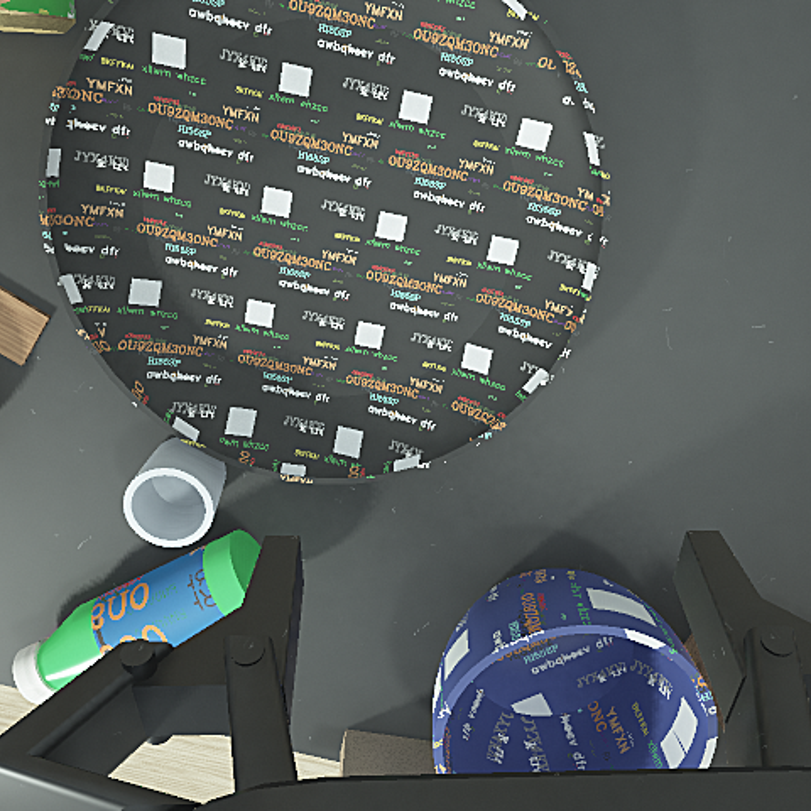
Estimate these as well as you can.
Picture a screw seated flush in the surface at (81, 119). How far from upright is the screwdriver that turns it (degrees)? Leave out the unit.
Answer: 39
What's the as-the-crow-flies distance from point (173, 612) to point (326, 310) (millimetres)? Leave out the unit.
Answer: 161
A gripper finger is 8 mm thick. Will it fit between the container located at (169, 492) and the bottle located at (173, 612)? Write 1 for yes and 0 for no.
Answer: 1
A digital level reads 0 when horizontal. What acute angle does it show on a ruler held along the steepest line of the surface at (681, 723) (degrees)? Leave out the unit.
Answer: 84
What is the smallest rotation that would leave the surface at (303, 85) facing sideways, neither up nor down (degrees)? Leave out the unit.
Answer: 90
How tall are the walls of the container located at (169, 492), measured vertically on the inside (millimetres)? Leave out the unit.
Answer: 31
